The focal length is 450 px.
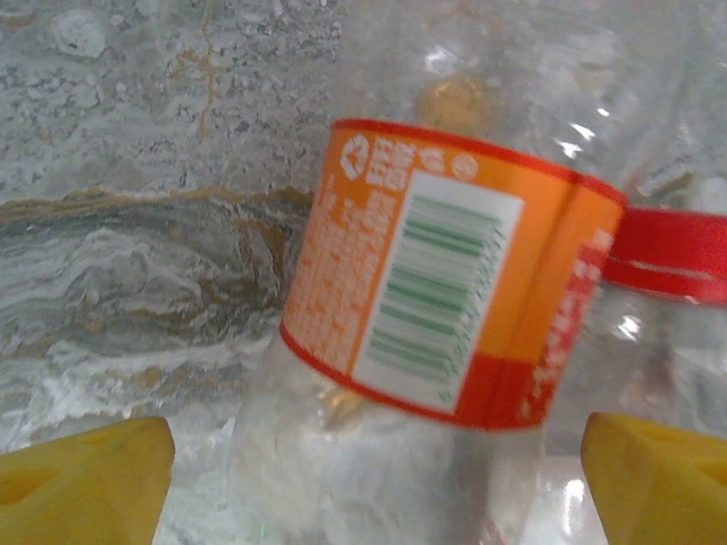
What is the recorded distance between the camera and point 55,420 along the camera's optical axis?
117 millimetres

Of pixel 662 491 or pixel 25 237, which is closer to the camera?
pixel 662 491

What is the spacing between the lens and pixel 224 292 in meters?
0.117

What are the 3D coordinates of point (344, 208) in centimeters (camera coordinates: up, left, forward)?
(1.1, 0.4, 7.3)

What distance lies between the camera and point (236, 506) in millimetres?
131

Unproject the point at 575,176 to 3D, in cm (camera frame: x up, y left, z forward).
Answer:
(1.4, -3.0, 6.4)

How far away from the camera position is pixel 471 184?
6.3 cm

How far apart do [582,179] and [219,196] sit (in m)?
0.083

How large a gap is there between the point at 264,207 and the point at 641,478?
9.8 centimetres

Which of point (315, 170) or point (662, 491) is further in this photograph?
point (315, 170)

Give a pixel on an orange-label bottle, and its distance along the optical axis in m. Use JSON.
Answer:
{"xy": [443, 273], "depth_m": 0.066}

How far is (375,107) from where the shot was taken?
0.372ft

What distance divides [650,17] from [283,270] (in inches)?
4.78

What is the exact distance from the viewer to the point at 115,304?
113 mm

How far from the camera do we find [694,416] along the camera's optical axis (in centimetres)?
15.3

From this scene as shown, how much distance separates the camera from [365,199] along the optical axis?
0.230 feet

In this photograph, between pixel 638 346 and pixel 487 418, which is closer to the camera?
pixel 487 418
